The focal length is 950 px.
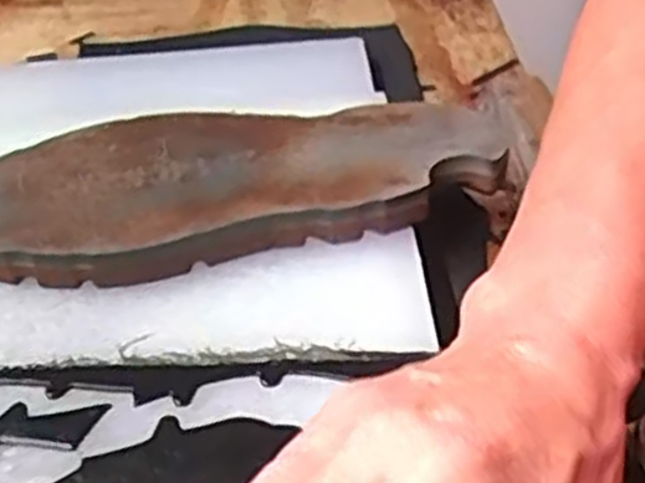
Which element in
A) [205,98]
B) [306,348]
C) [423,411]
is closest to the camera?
[423,411]

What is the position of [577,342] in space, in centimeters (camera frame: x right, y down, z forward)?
(7.9, 3.1, 29.4)

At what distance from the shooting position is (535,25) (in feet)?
7.14

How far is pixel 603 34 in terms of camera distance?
38.4 cm

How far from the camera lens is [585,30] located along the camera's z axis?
39.1cm

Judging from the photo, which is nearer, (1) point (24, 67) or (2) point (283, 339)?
(2) point (283, 339)

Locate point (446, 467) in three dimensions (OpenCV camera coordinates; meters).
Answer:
(0.032, 0.059, 0.248)

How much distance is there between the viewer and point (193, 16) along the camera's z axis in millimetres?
723

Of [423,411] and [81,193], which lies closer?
[423,411]

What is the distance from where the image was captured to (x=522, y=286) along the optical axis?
12.55 inches

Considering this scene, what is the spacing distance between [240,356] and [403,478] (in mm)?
158

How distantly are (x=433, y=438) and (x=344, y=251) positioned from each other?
203mm

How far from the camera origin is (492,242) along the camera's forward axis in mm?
526

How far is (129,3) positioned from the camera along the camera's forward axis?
74.5cm

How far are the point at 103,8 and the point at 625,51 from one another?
1.579 feet

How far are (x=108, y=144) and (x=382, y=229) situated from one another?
0.15 m

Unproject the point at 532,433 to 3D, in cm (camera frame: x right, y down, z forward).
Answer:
(5.7, 5.3, 25.9)

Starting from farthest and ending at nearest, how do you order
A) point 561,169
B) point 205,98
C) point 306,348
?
point 205,98 > point 306,348 > point 561,169

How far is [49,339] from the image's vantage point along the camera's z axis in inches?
16.11

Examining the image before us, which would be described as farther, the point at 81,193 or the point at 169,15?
the point at 169,15

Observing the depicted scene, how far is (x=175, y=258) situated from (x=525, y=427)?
21.5cm

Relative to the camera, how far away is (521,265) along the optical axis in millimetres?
325

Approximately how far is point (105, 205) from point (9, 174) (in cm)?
6.3
